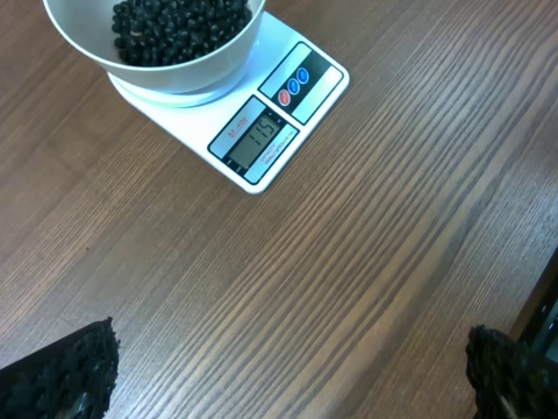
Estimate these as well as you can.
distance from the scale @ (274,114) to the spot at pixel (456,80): 18.9 cm
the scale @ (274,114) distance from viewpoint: 34.4 cm
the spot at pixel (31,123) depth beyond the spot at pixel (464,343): 5.3 cm
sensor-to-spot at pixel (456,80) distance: 36.9 cm
